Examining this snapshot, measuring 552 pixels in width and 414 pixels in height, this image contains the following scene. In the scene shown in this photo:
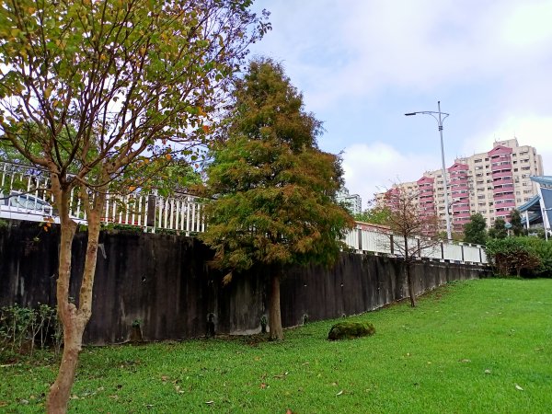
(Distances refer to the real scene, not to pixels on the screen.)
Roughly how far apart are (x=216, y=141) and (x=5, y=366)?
14.8 feet

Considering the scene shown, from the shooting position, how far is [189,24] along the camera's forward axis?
4.11 metres

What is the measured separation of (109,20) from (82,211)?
16.0 ft

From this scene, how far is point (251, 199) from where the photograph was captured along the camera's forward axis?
28.4 ft

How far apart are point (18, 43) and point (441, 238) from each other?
49.6 feet

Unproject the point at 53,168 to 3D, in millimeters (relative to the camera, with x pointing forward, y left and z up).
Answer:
(3439, 1749, 301)

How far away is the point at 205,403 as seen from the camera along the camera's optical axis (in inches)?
184

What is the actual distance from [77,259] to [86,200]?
4.36m

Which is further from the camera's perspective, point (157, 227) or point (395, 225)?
point (395, 225)

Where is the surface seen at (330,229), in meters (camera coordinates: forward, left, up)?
(9.20, -1.15, -0.47)

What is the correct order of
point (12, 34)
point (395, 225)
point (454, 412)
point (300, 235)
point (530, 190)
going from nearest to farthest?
point (12, 34)
point (454, 412)
point (300, 235)
point (395, 225)
point (530, 190)

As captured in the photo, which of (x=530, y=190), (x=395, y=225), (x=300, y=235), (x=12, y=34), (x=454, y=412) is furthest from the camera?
(x=530, y=190)

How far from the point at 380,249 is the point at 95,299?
389 inches

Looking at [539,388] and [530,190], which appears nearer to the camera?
[539,388]

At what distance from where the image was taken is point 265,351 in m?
7.82

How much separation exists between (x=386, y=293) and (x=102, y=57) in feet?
43.8

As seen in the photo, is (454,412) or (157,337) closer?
(454,412)

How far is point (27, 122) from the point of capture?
3.36 metres

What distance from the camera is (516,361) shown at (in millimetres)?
6125

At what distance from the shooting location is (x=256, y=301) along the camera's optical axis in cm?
1077

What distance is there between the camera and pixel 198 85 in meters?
4.27

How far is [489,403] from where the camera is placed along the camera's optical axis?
4.40 meters

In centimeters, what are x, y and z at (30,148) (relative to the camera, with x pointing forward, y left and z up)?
(396, 222, 53)
